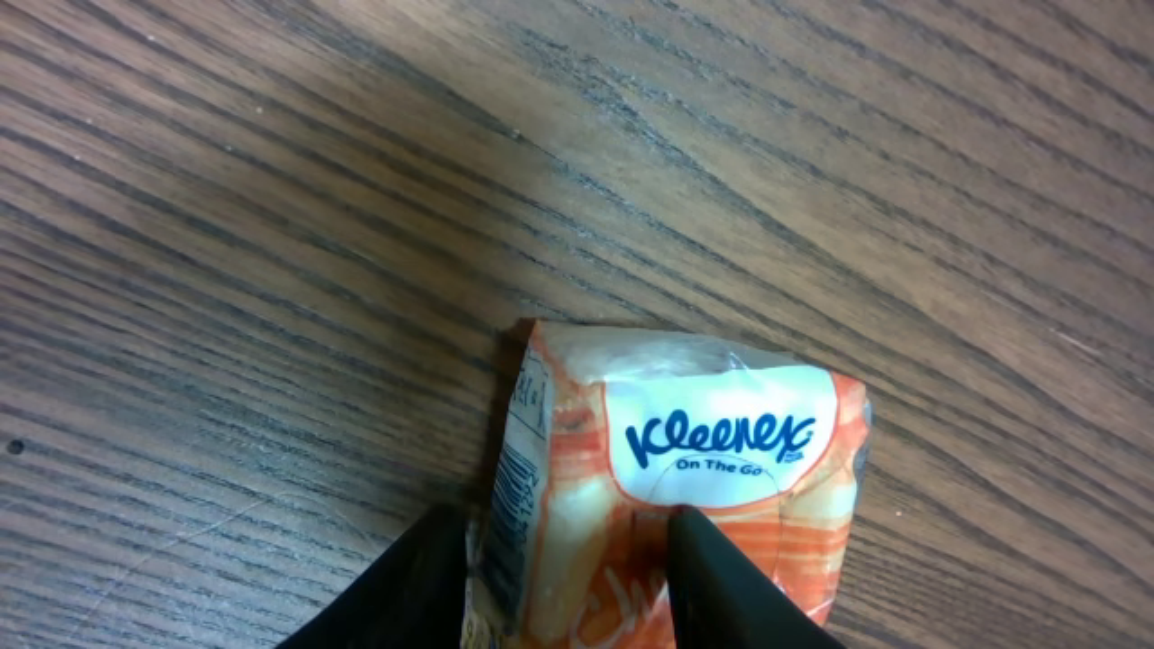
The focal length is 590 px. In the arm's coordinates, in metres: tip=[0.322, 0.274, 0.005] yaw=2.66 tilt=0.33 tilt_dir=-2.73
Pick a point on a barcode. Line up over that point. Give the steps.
Barcode: pixel (502, 565)
Going straight down, the gripper lands at: (570, 537)
Error right in the picture ≈ -0.012 m
Error up in the picture ≈ -0.001 m
Picture right, in the arm's axes = (cos(yaw), sin(yaw)) = (cos(2.66), sin(2.66)) = (-0.886, 0.463)
Picture up, in the arm's axes = (-sin(yaw), cos(yaw)) = (-0.463, -0.886)
Move = error right × picture right + error up × picture up = -0.012 × (-0.886, 0.463) + (-0.001) × (-0.463, -0.886) = (0.011, -0.005) m
Target = tip + move = (0.322, 0.274) + (0.011, -0.005) = (0.333, 0.269) m
Distance to move = √(0.011² + (-0.005)²) = 0.012 m
Lined up before the move (within 0.02 m)? 0.012 < 0.02, so yes
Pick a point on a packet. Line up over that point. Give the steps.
Packet: pixel (662, 420)
Going straight down, the gripper lands at: (570, 537)
Error right in the picture ≈ 0.011 m
Error up in the picture ≈ 0.023 m
Picture right, in the arm's axes = (cos(yaw), sin(yaw)) = (cos(2.66), sin(2.66)) = (-0.886, 0.463)
Picture up, in the arm's axes = (-sin(yaw), cos(yaw)) = (-0.463, -0.886)
Move = error right × picture right + error up × picture up = 0.011 × (-0.886, 0.463) + 0.023 × (-0.463, -0.886) = (-0.020, -0.015) m
Target = tip + move = (0.322, 0.274) + (-0.020, -0.015) = (0.302, 0.259) m
Distance to move = √((-0.020)² + (-0.015)²) = 0.025 m
Lined up before the move (within 0.02 m)? 0.025 ≥ 0.02, so no
